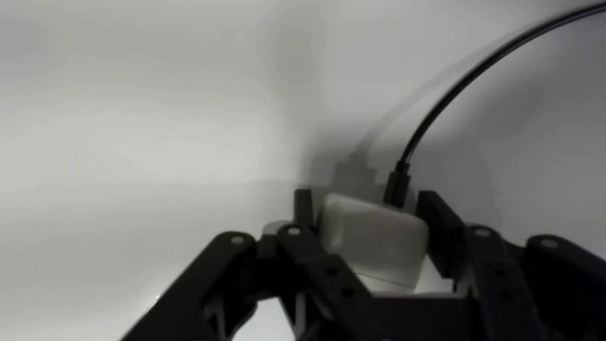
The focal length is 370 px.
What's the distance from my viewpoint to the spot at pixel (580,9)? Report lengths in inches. Close to 6.7 in.
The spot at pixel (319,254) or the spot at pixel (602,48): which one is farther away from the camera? It's the spot at pixel (602,48).
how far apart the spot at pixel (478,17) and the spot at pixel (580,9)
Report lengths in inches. Best guess: 1.8 in.
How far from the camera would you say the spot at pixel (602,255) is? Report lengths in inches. 6.7 in.
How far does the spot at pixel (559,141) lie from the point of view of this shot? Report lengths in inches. 6.7 in, roughly.
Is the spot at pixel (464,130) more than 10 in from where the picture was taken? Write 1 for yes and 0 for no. 0
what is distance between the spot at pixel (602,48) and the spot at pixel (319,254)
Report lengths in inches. Somewhere around 6.5 in.
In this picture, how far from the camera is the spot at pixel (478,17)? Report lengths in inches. Around 6.8 in.
